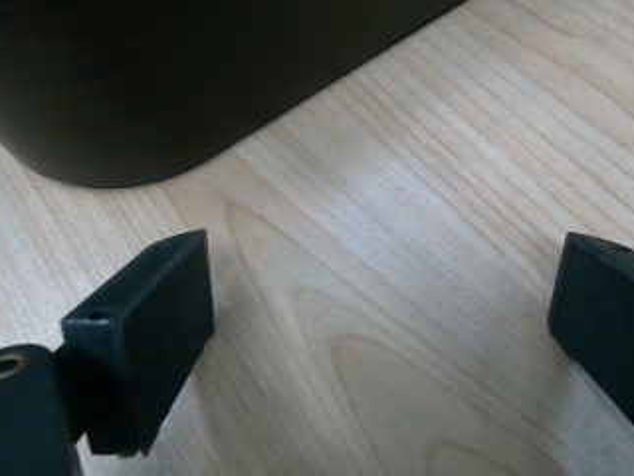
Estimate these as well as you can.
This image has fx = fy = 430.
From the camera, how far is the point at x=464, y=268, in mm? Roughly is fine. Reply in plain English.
That's 105 millimeters.
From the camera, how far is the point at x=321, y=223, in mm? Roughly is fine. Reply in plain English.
That's 113 millimeters.
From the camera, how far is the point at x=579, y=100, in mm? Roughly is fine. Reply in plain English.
That's 129 millimeters.
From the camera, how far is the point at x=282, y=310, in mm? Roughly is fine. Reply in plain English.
That's 102 millimeters.
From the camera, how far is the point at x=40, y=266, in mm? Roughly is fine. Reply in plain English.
That's 111 millimeters.
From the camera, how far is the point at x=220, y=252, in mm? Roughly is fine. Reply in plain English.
That's 110 millimeters.
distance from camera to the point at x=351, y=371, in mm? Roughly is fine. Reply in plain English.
It's roughly 95 millimeters from the lens.
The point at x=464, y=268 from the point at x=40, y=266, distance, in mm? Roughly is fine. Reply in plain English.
It's about 106 millimeters.
